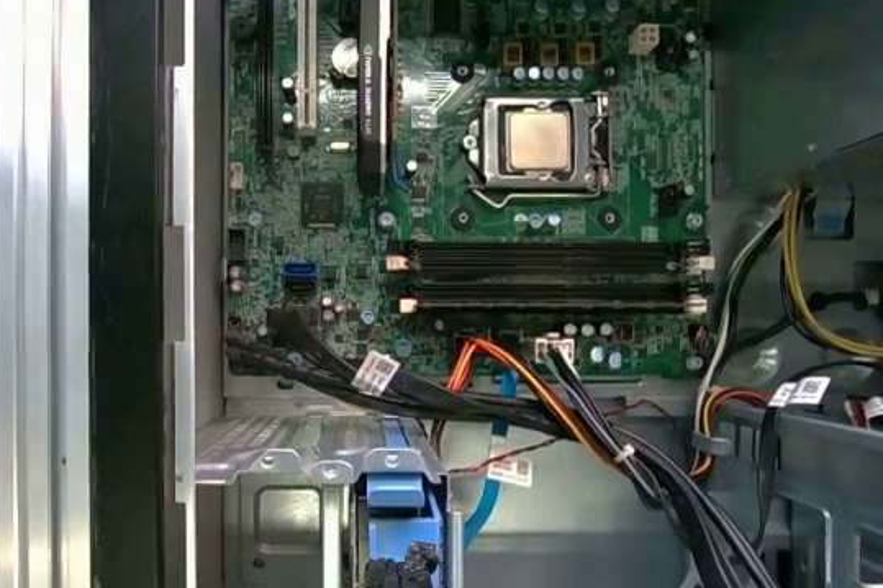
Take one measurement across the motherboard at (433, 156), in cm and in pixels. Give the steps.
Real span ≈ 24.3 cm
Edge pixels: (230, 156), (706, 156)
Span in the image = 706 − 230 = 476 px
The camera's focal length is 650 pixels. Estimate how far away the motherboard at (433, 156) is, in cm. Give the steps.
Distance from the camera = focal length × real span ÷ span in the image = 650 × 24.3 ÷ 476 = 33.2 cm
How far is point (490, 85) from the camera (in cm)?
32.7
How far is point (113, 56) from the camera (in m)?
0.17
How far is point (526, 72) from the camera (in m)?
0.33
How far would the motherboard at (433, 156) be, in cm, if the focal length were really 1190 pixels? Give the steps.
Distance from the camera = focal length × real span ÷ span in the image = 1190 × 24.3 ÷ 476 = 60.8 cm
